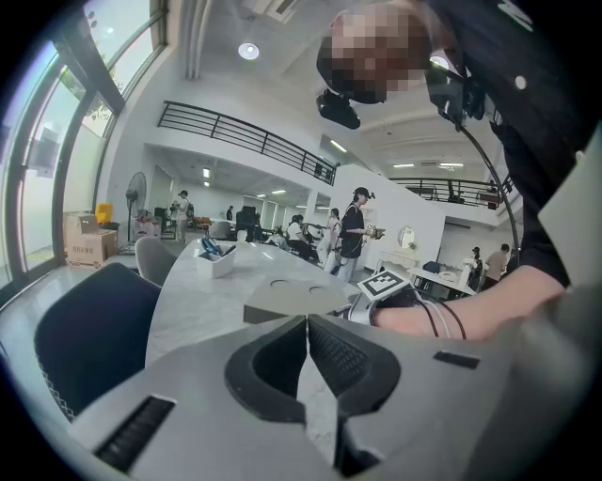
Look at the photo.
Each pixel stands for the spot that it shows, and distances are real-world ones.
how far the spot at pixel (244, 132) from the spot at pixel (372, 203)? 435 cm.
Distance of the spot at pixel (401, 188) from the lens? 347 cm.
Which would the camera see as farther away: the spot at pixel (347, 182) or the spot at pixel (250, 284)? The spot at pixel (347, 182).
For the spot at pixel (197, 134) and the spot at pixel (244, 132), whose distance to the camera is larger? The spot at pixel (244, 132).
